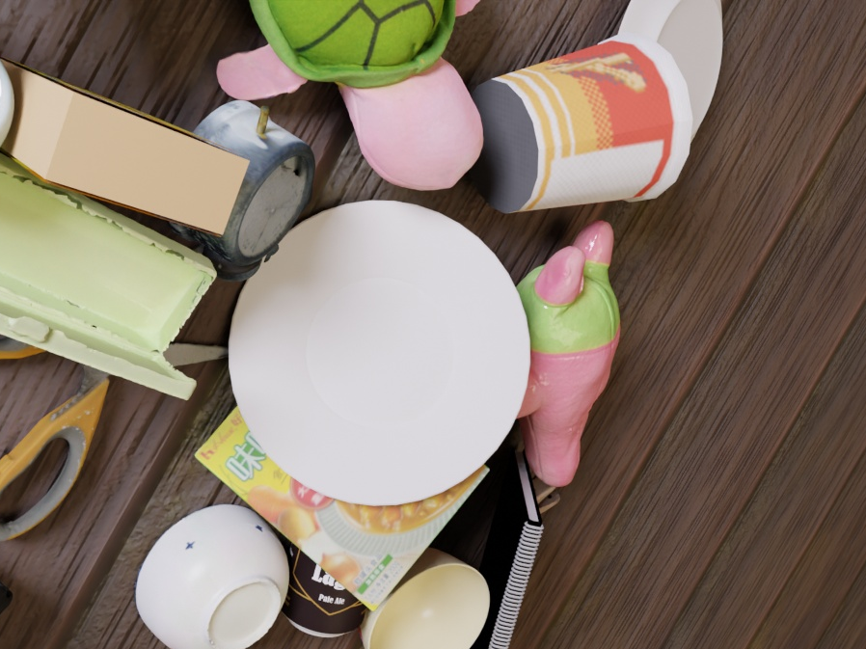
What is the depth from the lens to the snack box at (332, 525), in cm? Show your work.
Edge pixels: (234, 408), (416, 559)
Real size across the view ≈ 16.8 cm
Apparent size = √((416 − 234)² + (559 − 408)²) = 236 px
Focal length ≈ 880 px
Distance from the camera = focal length × real size ÷ apparent size = 880 × 16.8 ÷ 236 = 62.6 cm
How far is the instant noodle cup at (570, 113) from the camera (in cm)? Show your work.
Edge pixels: (482, 120), (693, 120)
Real size across the view ≈ 15.4 cm
Apparent size = 693 − 482 = 211 px
Distance from the camera = focal length × real size ÷ apparent size = 880 × 15.4 ÷ 211 = 64.2 cm
